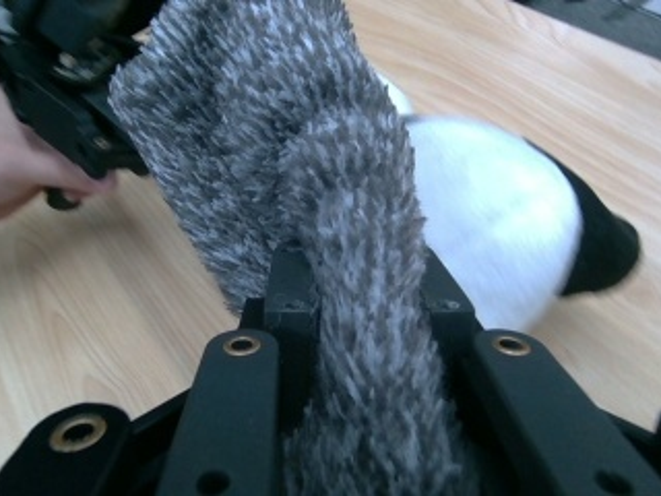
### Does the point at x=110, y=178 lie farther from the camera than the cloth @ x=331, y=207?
Yes.

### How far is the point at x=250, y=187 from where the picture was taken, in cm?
11.2 cm.

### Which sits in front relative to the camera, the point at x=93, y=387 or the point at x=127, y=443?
The point at x=127, y=443.

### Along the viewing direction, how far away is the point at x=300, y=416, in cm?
7.6 cm.

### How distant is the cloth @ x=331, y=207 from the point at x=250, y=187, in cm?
3.3 cm.

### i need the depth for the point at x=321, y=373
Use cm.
7.6 cm.

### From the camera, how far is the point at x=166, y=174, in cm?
12.9 cm.

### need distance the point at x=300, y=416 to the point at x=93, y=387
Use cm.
24.9 cm.

